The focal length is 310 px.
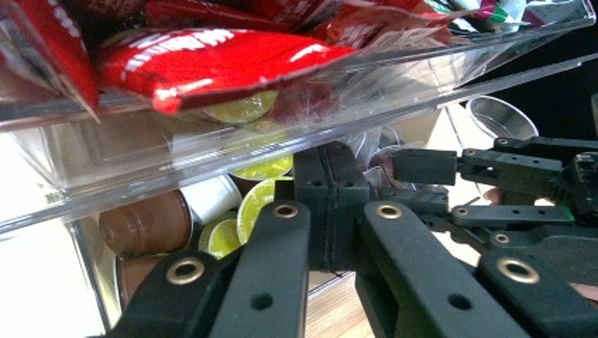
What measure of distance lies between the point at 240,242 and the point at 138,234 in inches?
2.12

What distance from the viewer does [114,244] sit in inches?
6.24

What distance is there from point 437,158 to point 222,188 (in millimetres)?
137

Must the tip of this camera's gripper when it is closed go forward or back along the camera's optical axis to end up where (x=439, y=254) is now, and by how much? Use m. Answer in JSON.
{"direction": "back", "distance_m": 0.049}

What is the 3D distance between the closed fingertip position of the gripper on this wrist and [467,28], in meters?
0.11

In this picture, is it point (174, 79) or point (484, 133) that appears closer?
point (174, 79)

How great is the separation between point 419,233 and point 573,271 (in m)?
0.12

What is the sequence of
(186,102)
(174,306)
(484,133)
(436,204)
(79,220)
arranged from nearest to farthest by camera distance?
(186,102), (174,306), (79,220), (436,204), (484,133)

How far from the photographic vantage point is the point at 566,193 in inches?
6.24

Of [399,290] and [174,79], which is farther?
[399,290]

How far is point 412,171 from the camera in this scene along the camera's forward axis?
0.21 m

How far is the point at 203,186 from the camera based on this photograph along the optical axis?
0.18 metres

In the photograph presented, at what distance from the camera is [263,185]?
0.577ft

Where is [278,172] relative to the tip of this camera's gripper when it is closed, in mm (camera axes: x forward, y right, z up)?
(83, -17, -7)

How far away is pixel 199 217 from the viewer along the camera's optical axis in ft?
0.60

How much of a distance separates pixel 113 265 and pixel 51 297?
10.7 centimetres

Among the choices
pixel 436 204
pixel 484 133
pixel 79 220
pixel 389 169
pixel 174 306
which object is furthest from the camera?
pixel 484 133

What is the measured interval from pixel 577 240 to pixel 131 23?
0.566ft

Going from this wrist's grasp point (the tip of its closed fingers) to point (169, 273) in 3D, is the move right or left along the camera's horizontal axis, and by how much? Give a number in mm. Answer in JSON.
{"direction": "left", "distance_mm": 29}

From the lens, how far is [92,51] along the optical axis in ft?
0.20

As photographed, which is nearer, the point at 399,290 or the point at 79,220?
the point at 399,290

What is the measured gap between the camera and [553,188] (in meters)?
0.17

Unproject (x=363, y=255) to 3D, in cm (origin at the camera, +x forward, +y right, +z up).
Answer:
(7.9, 1.7, -2.2)

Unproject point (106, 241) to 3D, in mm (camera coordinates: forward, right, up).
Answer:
(158, -100, -38)

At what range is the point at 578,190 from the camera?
0.485 feet

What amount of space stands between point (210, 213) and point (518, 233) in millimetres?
162

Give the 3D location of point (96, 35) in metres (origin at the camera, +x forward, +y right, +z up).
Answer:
(0.065, -0.043, 0.028)
